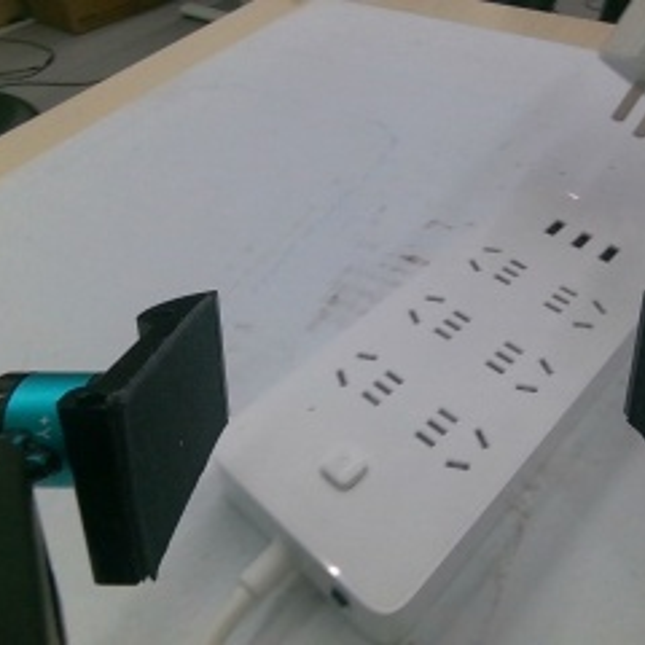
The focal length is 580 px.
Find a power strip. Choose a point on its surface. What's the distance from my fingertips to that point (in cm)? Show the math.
Where the fingertips would meet: at (429, 355), depth ≈ 11.2 cm
Power strip: at (382, 450), depth ≈ 19.5 cm
Ahead = object depth - fingertip depth = 19.5 - 11.2 = 8.3 cm
Right of the fingertips ≈ -0.8 cm
Down from the fingertips ≈ 3.7 cm
Total distance = √(ahead² + right² + down²) = √(8.3² + (-0.8)² + 3.7²) = 9.1 cm
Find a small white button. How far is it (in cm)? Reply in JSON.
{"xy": [345, 466], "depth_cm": 18.8}
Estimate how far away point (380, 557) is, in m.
0.169
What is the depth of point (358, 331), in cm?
23.3
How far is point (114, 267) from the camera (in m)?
0.306
